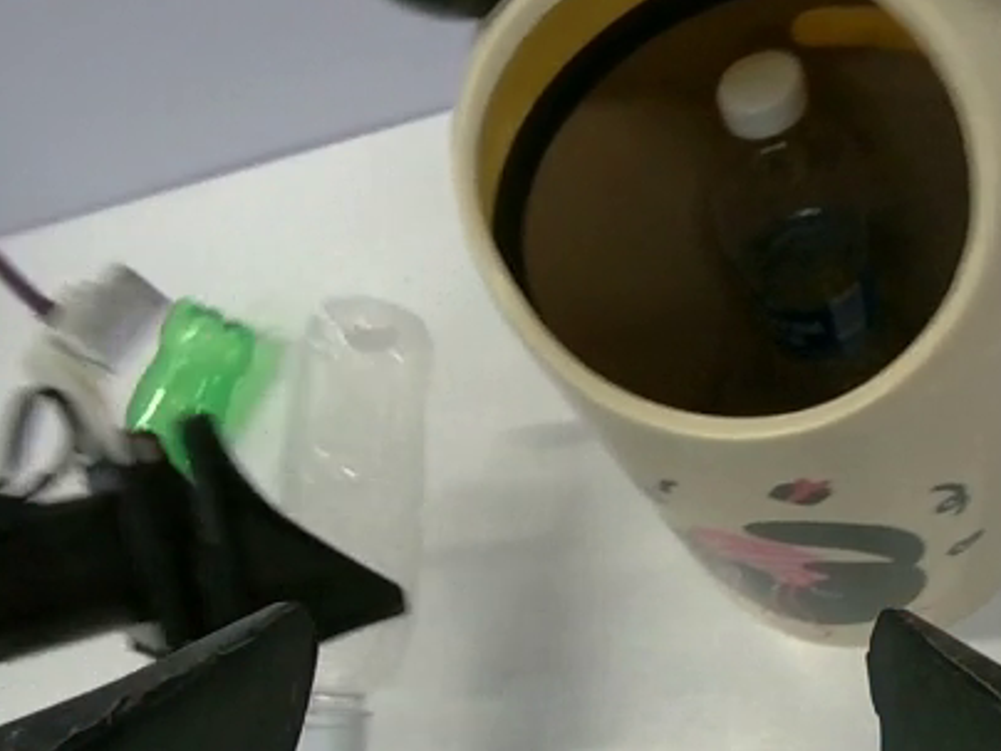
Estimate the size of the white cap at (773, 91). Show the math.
Actual size ≈ 3.2 cm
Opposite edges: (719, 110), (804, 82)
Apparent size = sqrt((804 - 719)^2 + (110 - 82)^2) = 89 px
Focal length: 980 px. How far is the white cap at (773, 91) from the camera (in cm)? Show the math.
Distance = focal length * actual size / apparent size = 980 * 3.2 / 89 = 35.2 cm
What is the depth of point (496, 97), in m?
0.27
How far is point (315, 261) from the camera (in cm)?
70.8
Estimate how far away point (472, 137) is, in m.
0.28
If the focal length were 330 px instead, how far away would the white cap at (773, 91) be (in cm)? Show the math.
Distance = focal length * actual size / apparent size = 330 * 3.2 / 89 = 11.9 cm
